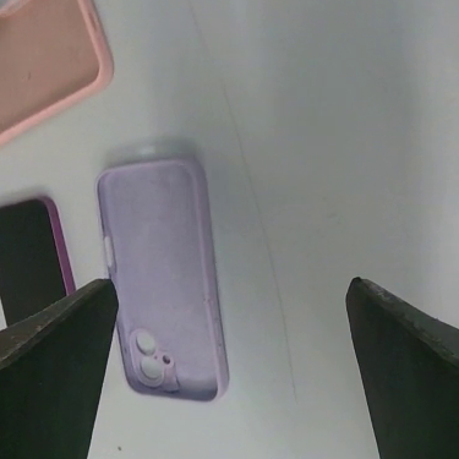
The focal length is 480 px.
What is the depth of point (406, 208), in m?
0.232
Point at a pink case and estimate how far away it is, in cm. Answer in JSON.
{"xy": [37, 56], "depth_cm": 31.7}
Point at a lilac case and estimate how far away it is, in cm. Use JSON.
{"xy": [153, 206], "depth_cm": 29.7}
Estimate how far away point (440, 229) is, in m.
0.227
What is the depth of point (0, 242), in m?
0.360
